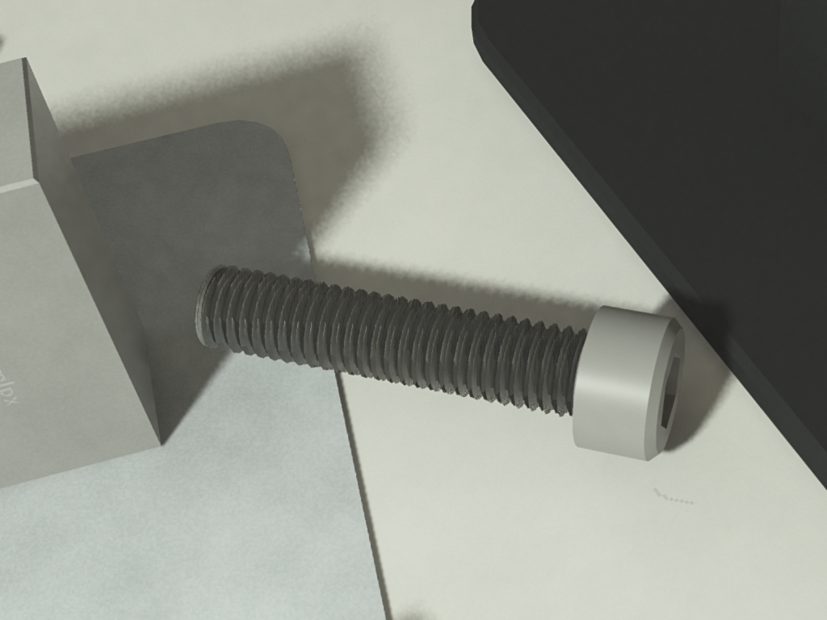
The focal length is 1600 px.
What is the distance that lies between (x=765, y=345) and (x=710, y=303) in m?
0.02

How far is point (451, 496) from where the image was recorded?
349 millimetres

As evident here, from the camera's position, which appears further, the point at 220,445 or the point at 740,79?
the point at 740,79

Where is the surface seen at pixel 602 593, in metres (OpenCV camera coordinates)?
(0.039, 0.059, 0.330)

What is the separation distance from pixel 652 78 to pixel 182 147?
0.12 m

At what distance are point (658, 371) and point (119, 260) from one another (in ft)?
0.49

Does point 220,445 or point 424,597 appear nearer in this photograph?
point 424,597

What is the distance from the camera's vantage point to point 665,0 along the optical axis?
16.72 inches

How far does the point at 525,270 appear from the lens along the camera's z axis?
1.268 ft

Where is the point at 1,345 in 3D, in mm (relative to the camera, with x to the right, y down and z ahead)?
(-85, 7, 328)

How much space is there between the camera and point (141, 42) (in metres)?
0.46

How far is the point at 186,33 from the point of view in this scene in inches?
18.04

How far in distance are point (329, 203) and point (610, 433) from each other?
11.4 centimetres

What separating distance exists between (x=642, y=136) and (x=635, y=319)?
0.08 m

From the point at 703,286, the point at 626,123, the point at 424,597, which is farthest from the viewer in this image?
the point at 626,123

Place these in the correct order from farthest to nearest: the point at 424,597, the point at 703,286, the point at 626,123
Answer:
the point at 626,123 > the point at 703,286 > the point at 424,597

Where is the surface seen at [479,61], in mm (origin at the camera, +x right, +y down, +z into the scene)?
(18, -67, 434)

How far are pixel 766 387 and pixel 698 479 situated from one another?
0.03m

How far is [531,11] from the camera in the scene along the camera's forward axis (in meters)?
0.43

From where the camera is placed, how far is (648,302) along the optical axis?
0.38 meters

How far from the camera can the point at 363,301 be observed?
13.95 inches

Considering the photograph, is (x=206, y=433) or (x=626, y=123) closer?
(x=206, y=433)

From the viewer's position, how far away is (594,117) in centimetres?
40.1
